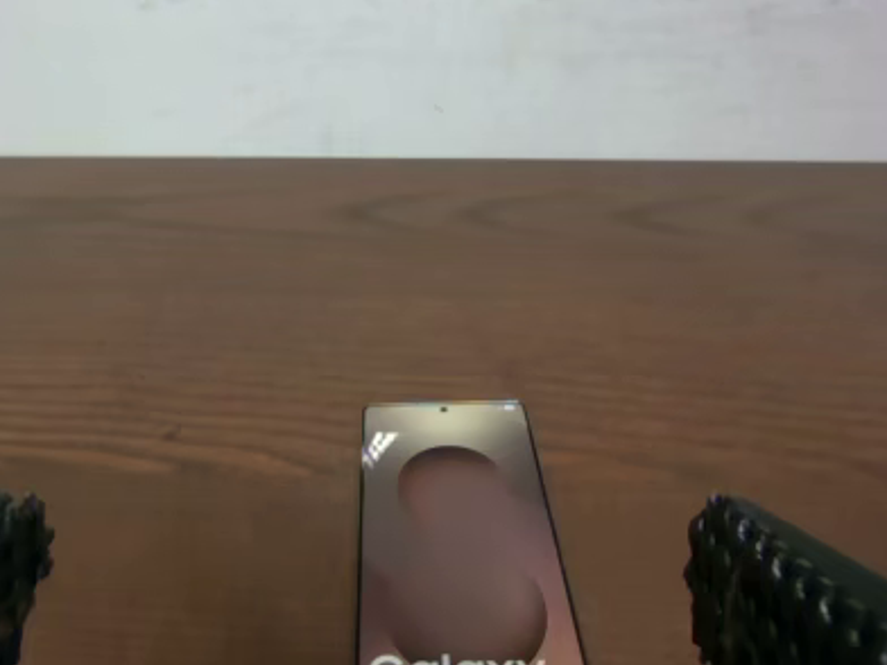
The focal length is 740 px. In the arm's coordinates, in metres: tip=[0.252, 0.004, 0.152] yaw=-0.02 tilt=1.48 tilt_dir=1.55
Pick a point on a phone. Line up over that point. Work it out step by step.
Phone: pixel (464, 605)
Spot straight below the gripper: below the image
Offset right in the image ≈ 0.035 m
Offset up in the image ≈ 0.101 m
Image right, in the arm's axes = (cos(yaw), sin(yaw)) = (cos(-0.02), sin(-0.02)) = (1.000, -0.020)
Image up, in the arm's axes = (-sin(yaw), cos(yaw)) = (0.020, 1.000)
Move = offset right * image right + offset up * image up = 0.035 * (1.000, -0.020) + 0.101 * (0.020, 1.000) = (0.037, 0.100) m
New position = tip + move = (0.252, 0.004) + (0.037, 0.100) = (0.289, 0.104) m
Length of the move = sqrt(0.037^2 + 0.100^2) = 0.107 m
Lined up already (within 0.02 m)? 0.107 >= 0.02, so no
